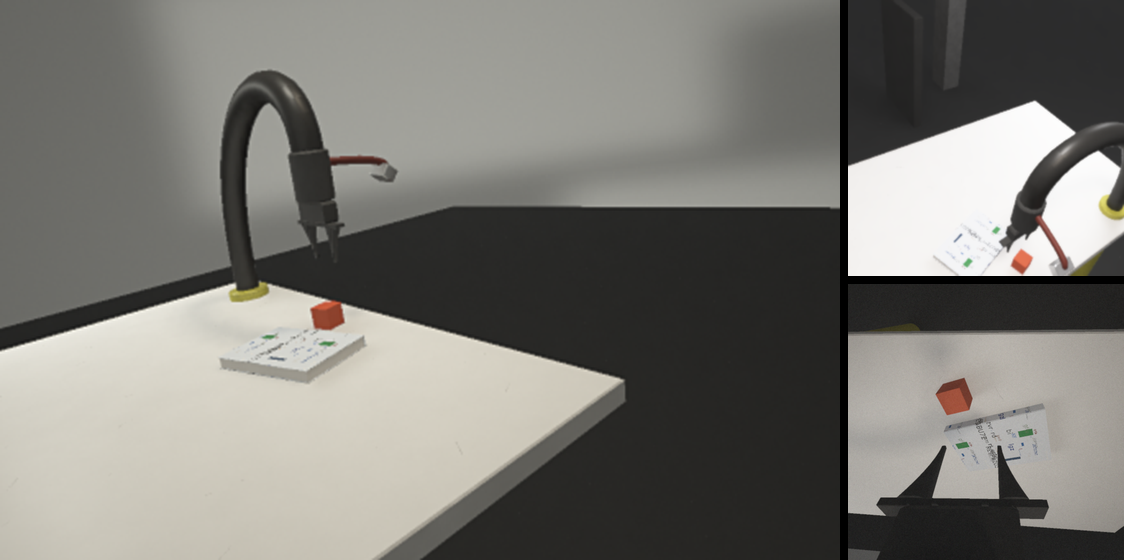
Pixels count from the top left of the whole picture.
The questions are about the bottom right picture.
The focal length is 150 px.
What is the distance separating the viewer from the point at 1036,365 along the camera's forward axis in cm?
22.7

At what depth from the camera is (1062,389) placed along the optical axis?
24.6 cm

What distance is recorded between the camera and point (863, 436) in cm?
34.5

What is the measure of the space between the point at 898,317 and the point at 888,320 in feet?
0.190

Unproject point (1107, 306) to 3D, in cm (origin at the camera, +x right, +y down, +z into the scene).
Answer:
(54.3, -51.7, 68.2)

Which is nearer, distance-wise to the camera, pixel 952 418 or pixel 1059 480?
pixel 952 418

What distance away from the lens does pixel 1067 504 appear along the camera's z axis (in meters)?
0.461

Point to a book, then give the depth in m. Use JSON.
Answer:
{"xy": [1005, 431], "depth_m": 0.283}

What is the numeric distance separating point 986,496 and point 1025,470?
0.560ft

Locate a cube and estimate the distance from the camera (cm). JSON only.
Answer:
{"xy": [955, 397], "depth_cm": 22.4}

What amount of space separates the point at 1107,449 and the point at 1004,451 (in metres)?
0.213

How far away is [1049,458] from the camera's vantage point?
12.50 inches

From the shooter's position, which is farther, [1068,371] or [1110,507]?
[1110,507]

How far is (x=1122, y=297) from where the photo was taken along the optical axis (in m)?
0.660

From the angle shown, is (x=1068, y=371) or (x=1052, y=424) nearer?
(x=1068, y=371)

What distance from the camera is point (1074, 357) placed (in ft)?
0.709

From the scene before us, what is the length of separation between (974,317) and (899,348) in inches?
25.83

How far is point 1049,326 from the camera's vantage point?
0.742m

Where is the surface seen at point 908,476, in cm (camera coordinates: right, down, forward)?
(-21.9, 15.2, 43.0)
